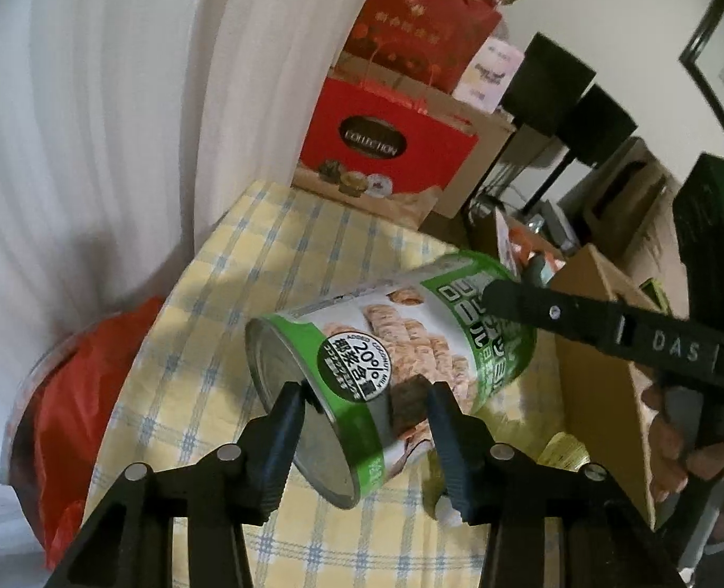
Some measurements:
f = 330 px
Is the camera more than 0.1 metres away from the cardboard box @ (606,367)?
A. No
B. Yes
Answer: B.
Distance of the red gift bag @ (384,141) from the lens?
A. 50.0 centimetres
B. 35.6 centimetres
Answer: A.
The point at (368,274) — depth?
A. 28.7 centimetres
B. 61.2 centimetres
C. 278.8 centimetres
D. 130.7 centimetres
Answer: A.
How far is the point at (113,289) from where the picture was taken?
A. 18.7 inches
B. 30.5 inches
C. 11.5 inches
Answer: C.
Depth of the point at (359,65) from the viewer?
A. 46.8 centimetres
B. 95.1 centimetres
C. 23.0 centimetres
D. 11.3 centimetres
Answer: A.
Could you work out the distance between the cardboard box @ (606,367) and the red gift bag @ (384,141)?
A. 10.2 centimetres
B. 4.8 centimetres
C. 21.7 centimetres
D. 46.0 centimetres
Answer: D.
